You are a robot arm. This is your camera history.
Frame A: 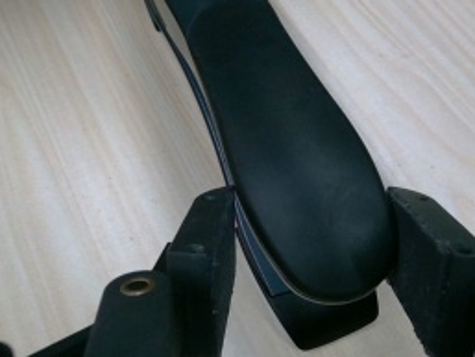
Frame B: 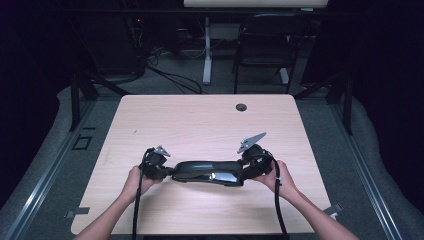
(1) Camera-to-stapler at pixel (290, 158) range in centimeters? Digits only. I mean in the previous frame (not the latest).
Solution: 11.2
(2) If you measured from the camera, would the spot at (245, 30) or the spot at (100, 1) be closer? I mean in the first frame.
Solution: spot at (245, 30)
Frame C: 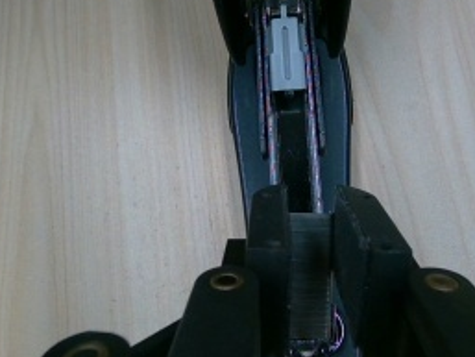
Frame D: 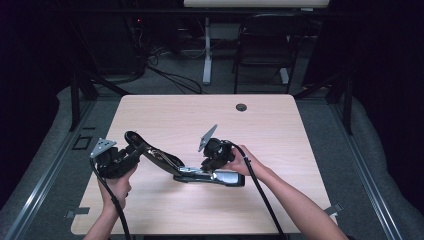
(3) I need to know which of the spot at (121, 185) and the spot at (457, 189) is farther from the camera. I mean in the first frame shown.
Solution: spot at (121, 185)
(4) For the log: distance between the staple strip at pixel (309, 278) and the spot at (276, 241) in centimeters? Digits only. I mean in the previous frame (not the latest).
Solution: 2.9
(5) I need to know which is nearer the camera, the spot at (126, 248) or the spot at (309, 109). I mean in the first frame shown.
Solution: spot at (309, 109)
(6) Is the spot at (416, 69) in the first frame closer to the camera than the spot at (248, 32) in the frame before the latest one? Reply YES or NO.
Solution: NO
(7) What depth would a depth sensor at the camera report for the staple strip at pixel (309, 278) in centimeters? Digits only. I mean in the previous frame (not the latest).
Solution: 10.1
